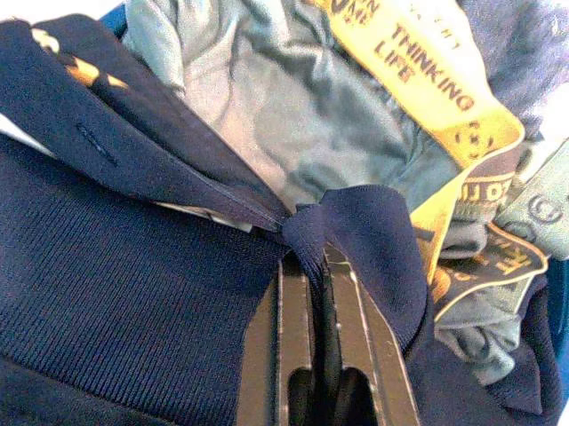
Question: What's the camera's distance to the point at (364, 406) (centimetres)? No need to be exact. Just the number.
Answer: 6

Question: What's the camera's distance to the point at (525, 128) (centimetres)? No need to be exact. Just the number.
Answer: 21

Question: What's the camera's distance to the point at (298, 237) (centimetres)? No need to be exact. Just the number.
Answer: 8

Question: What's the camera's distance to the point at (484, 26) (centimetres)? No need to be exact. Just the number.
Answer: 20

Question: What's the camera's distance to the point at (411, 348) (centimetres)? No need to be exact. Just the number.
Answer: 10

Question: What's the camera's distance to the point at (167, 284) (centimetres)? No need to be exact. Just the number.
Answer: 10

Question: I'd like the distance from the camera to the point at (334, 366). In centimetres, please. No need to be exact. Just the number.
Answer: 6

